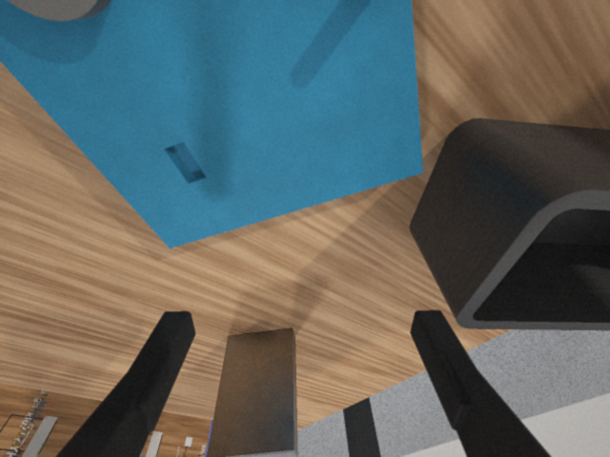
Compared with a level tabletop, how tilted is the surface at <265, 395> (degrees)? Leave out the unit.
90
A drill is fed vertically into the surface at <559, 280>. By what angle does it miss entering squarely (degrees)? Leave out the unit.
90
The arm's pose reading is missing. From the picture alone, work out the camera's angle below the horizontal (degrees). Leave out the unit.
50
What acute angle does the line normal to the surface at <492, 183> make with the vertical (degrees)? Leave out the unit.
90
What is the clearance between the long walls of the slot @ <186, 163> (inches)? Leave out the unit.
0.3
